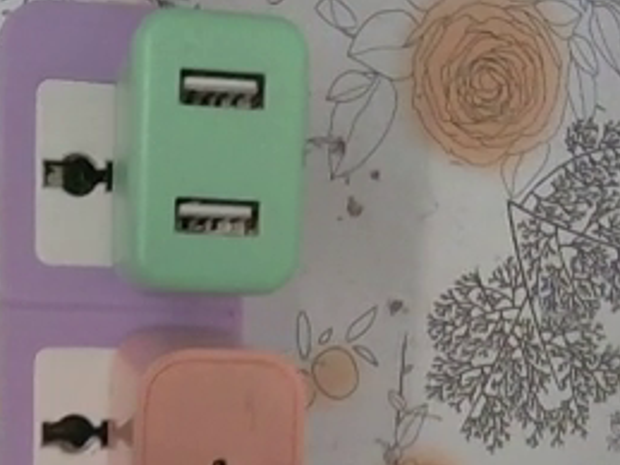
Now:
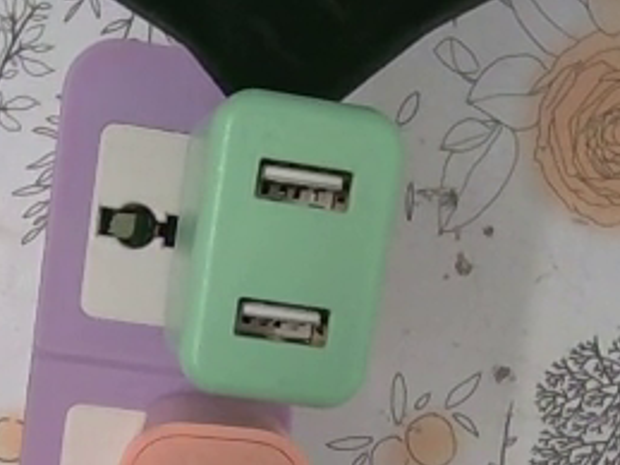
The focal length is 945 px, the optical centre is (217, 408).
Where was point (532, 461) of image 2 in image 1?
[428, 386]
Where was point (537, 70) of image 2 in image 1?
[409, 24]
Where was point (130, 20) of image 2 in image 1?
out of view
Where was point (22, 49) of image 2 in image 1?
out of view
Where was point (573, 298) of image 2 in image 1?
[454, 233]
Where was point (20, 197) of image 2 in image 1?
out of view
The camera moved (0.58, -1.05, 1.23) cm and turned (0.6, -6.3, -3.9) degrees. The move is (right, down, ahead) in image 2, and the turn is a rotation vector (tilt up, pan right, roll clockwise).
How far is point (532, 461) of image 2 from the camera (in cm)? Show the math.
In image 1: (428, 386)
Lens distortion: small
With the camera's turn undone = (428, 386) rotated by (-0.6, 6.3, 3.9) degrees = (541, 414)
Shift in y = 414 - 461 = -47 px
Pixels from centre = 414 - 408 = 6 px
Depth = (focal length * move down - pixels from centre * move ahead) / shift = (945 * (-1.05) - 6 * 1.23) / (-47) = (-992.25 - 7.38) / (-47) = -999.63 / (-47) = 21.3 cm
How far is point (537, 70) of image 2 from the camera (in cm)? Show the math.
In image 1: (409, 24)
Lens distortion: small
With the camera's turn undone = (409, 24) rotated by (-0.6, 6.3, 3.9) degrees = (545, 42)
Shift in y = 42 - 70 = -28 px
Pixels from centre = 42 - 408 = -366 px
Depth = (focal length * move down - pixels from centre * move ahead) / shift = (945 * (-1.05) - (-366) * 1.23) / (-28) = (-992.25 - (-450.18)) / (-28) = -542.07 / (-28) = 19.4 cm
